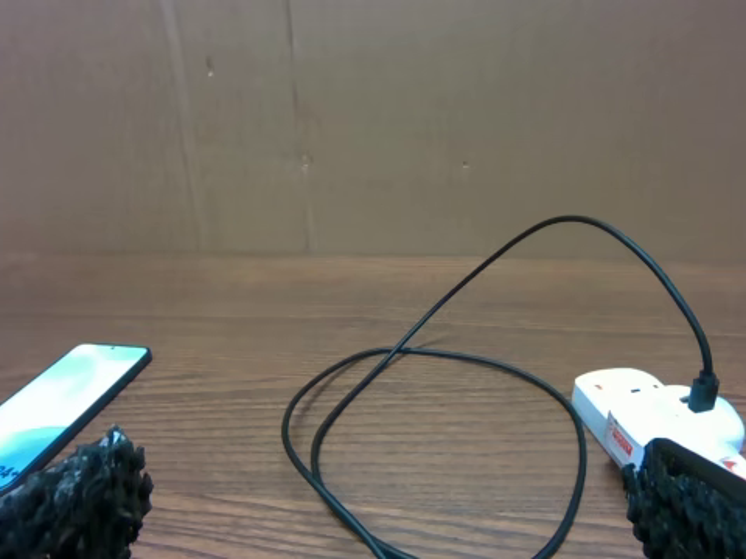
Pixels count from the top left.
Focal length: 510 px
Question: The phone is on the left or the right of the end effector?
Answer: Left.

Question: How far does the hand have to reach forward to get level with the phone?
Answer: ~8 inches.

